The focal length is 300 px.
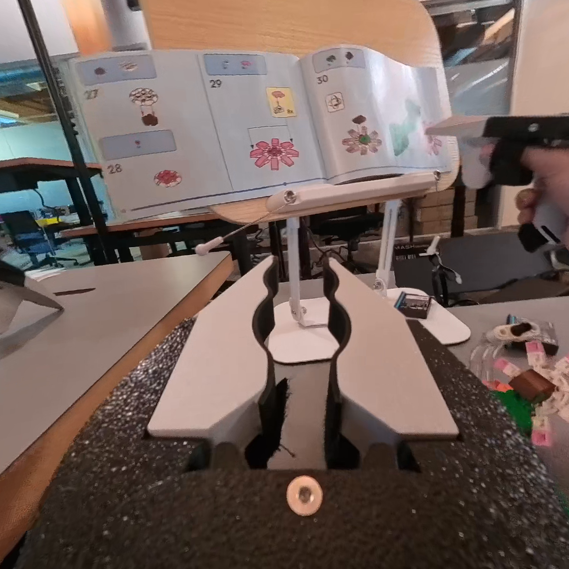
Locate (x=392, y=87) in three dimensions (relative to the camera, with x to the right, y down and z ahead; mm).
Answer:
(120, -215, 319)

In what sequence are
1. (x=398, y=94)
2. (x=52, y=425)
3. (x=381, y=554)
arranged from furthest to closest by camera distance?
(x=398, y=94)
(x=52, y=425)
(x=381, y=554)

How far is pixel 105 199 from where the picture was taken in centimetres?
362.8

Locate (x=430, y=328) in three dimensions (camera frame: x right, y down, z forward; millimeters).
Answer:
(170, 50, 329)

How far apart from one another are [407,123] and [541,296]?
29.7 centimetres

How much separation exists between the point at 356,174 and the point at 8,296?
34.8cm

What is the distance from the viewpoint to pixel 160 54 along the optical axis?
0.25 meters

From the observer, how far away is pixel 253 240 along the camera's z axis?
2.35 meters

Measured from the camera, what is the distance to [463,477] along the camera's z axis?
0.175ft

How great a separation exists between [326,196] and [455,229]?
1.98 meters

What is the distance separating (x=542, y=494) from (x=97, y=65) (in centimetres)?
33.6

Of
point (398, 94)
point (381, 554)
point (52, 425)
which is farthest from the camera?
point (398, 94)

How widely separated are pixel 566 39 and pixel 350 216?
3292 mm

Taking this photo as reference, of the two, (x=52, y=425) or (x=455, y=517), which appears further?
(x=52, y=425)

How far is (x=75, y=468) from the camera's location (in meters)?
0.06

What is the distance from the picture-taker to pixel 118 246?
1736 millimetres

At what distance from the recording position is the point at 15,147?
3.75 m

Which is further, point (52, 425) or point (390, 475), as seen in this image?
point (52, 425)

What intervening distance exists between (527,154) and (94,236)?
2.07 meters

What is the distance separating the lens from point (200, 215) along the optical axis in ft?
5.30

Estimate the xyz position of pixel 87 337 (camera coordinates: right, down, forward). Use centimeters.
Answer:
(-16.4, 4.4, 26.0)

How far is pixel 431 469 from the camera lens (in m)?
0.06
